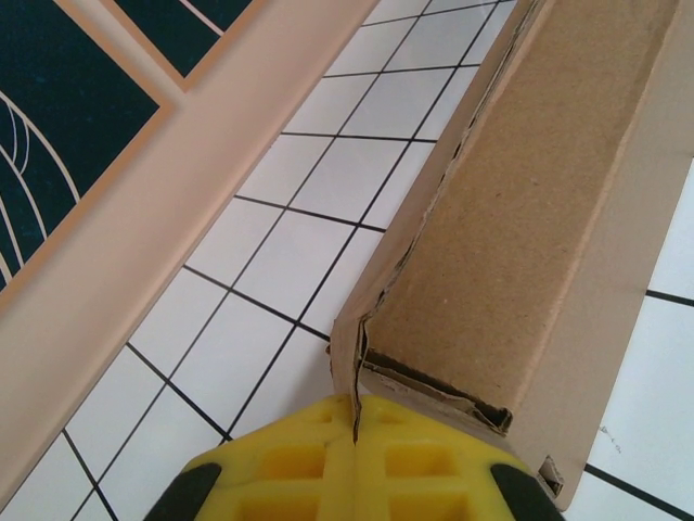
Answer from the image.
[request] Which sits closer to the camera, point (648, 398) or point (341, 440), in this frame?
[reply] point (341, 440)
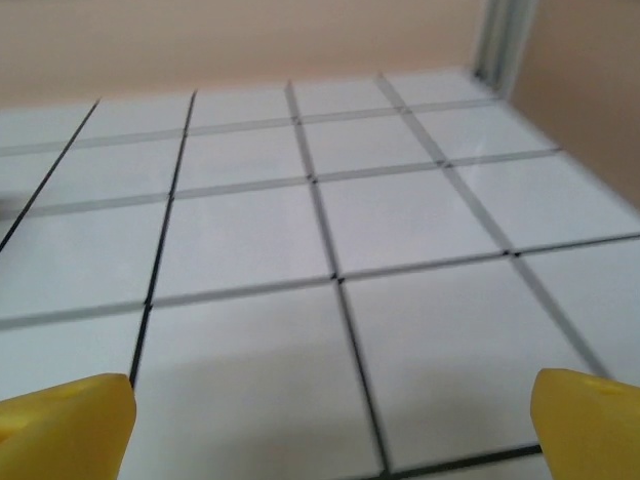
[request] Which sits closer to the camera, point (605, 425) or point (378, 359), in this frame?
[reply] point (605, 425)
